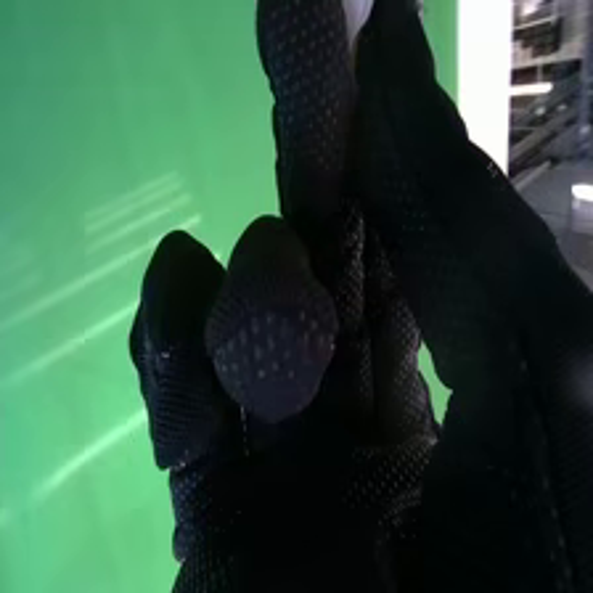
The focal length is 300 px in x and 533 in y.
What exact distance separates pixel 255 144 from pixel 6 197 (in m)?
0.474

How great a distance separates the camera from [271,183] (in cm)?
74.0

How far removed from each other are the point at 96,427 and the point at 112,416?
0.033 metres

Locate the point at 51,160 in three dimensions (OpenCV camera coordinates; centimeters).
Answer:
(-47.4, -14.4, 56.7)

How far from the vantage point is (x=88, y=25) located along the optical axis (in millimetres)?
550

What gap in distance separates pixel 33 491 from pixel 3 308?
23.0 centimetres

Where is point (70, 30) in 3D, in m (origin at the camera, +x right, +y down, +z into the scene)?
(-0.418, -0.271, 0.541)

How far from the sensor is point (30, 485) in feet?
2.069

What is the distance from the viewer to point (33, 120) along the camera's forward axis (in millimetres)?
547

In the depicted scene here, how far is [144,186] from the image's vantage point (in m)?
0.628

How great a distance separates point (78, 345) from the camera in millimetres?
631

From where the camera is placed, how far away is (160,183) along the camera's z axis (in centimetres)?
63.5

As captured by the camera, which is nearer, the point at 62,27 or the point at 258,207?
the point at 62,27

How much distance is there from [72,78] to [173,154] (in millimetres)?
185

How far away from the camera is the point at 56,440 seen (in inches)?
25.16

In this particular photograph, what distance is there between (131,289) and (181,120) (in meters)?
0.235

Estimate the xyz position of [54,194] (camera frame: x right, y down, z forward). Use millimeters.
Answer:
(-479, -109, 579)

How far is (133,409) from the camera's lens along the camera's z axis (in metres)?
0.698

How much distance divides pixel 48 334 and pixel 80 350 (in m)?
0.057
